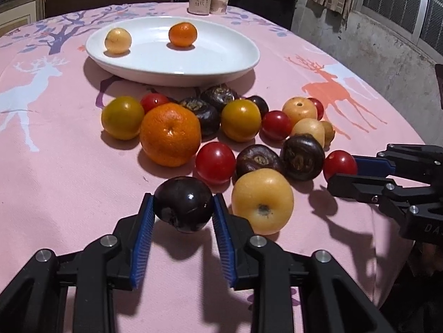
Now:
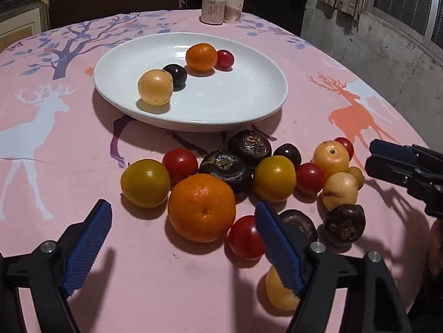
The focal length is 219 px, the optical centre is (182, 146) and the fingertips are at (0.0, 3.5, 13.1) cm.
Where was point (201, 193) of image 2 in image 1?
[168, 113]
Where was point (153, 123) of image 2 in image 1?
[134, 79]
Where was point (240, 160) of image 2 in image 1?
[209, 105]
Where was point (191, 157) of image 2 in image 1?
[166, 100]
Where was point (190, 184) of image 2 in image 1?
[159, 108]
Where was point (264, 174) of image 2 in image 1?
[228, 111]
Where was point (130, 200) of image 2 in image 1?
[107, 132]
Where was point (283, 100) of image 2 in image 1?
[254, 63]
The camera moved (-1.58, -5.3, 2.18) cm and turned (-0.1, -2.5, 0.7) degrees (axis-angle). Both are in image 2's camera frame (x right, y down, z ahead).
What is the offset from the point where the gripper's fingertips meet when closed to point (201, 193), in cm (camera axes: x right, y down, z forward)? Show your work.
Same point in image 1: (168, 113)
Lens distortion: small
Without the rotation = (168, 113) rotated by (0.1, 2.5, -0.7) degrees = (177, 113)
Disparity in y = 113 - 193 = -80 px
Pixels from centre = 113 - 146 = -33 px
Depth = (focal length · move down - pixels from centre · move ahead) / disparity = (219 · (-5.3) - (-33) · 2.18) / (-80) = (-1160.7 - (-71.94)) / (-80) = -1088.76 / (-80) = 13.6 cm
Right of the camera = (x - centre x) · depth / focal length = (201 - 182) · 13.6 / 219 = 1.2 cm
Down from the camera = (y - centre y) · depth / focal length = (193 - 146) · 13.6 / 219 = 2.9 cm
Offset = (right, down, depth) - fingertips = (1.2, 2.9, 13.6) - (0.0, 3.5, 13.1) = (1.2, -0.6, 0.5) cm
Between the fingers? maybe
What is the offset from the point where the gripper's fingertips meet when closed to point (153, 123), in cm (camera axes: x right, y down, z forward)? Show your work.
Same point in image 1: (134, 79)
Lens distortion: too large to triangulate
Depth ≈ 20.6 cm
Right of the camera = (x - centre x) · depth / focal length = (153 - 182) · 20.6 / 219 = -2.7 cm
Down from the camera = (y - centre y) · depth / focal length = (123 - 146) · 20.6 / 219 = -2.2 cm
Offset = (right, down, depth) - fingertips = (-2.7, -2.2, 20.6) - (0.0, 3.5, 13.1) = (-2.7, -5.7, 7.5) cm
Between the fingers? no
